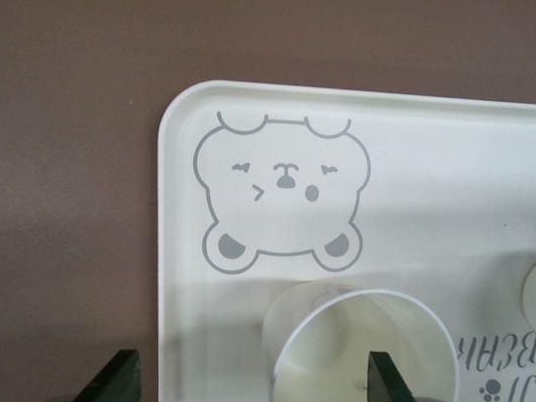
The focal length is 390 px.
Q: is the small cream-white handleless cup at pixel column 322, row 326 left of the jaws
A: no
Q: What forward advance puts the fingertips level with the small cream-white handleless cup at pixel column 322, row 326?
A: 2.4in
